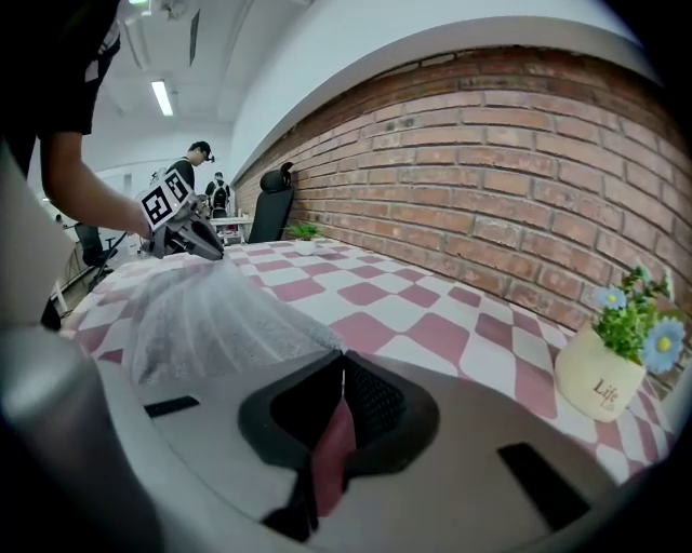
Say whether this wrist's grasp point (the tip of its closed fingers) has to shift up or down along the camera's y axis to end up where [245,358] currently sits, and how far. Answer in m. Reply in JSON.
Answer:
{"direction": "down", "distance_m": 0.033}

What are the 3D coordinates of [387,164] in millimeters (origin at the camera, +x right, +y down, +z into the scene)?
(133, -359, 471)

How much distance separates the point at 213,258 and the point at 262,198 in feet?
3.18

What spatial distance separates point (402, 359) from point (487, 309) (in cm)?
24.0

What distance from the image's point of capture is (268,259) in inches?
15.91

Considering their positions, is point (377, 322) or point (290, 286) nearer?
point (377, 322)

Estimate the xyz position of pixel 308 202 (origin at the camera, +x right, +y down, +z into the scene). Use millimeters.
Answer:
(-213, -395, 851)

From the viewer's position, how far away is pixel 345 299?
25.9 cm

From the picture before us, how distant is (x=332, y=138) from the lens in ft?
2.07

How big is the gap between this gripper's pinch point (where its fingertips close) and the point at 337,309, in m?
0.12

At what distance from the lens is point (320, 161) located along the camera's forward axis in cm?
72.0

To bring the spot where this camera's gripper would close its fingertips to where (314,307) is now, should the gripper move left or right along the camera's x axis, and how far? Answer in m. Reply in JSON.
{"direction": "left", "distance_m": 0.040}

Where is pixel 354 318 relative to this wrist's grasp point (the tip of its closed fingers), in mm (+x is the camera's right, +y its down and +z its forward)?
(16, 7, 108)

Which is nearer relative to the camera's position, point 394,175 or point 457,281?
point 457,281

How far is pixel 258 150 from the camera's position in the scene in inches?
47.49

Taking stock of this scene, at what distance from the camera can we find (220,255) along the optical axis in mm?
286

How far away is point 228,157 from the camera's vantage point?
110.20 inches

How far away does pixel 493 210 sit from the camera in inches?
11.42

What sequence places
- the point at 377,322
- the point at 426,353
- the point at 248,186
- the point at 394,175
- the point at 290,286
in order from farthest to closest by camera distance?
the point at 248,186 > the point at 394,175 > the point at 290,286 > the point at 377,322 > the point at 426,353

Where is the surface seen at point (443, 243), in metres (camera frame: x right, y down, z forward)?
(0.260, -0.081, 0.398)

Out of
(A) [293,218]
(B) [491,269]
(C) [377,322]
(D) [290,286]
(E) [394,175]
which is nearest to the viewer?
(C) [377,322]

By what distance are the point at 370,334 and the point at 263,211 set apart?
1.10 meters

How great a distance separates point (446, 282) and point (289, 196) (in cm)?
81.4

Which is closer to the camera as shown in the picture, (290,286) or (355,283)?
(290,286)

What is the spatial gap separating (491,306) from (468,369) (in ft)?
0.72

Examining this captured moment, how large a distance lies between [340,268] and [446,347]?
27.9 centimetres

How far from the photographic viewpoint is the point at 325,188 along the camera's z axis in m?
0.72
